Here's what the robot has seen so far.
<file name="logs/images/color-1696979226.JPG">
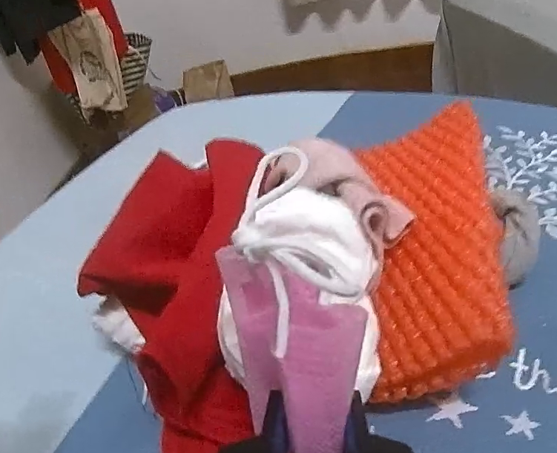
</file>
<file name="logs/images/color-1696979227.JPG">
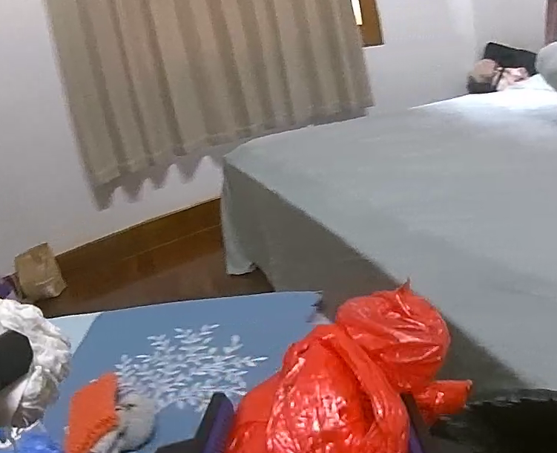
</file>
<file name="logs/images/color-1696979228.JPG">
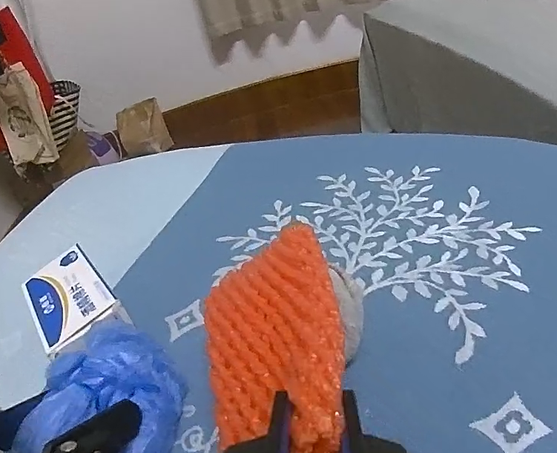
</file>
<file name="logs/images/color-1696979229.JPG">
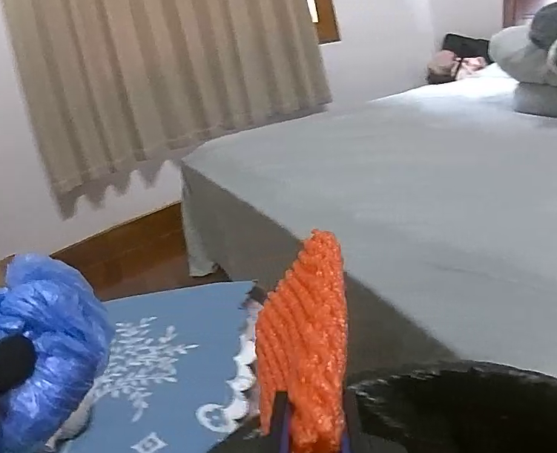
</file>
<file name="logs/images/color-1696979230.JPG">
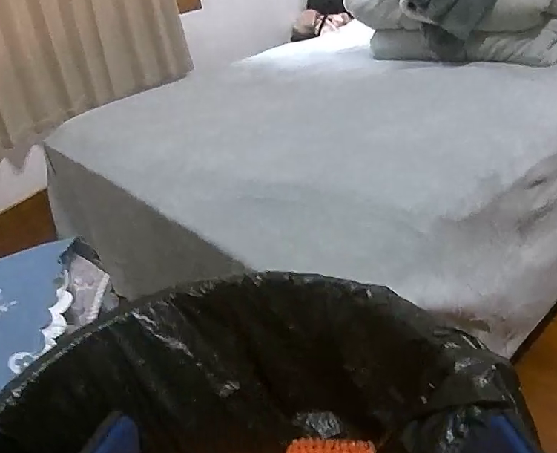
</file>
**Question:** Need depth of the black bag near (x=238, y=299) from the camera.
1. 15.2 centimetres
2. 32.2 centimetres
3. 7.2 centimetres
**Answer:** 2

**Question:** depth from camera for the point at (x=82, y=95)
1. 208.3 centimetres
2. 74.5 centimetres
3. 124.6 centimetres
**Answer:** 1

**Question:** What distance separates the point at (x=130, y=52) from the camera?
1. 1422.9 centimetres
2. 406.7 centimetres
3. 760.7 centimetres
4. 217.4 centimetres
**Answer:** 4

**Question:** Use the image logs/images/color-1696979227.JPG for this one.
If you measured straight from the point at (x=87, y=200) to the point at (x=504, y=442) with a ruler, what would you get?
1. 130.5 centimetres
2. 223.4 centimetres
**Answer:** 2

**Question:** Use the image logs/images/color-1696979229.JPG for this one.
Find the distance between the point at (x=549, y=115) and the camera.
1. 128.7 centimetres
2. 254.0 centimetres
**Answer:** 1

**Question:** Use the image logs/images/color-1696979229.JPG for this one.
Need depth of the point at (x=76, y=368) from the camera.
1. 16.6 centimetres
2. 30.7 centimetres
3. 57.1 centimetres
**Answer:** 1

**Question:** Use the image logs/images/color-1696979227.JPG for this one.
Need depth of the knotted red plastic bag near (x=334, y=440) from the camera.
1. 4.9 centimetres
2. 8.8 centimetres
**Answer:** 2

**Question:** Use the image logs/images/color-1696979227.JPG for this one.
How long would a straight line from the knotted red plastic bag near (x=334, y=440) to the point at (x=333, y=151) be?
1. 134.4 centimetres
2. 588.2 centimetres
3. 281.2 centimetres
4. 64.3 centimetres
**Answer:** 1

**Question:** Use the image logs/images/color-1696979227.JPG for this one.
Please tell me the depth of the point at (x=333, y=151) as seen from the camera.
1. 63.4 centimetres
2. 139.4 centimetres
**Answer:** 2

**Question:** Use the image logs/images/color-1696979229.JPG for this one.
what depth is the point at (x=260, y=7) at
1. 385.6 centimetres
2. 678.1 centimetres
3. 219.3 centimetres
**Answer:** 3

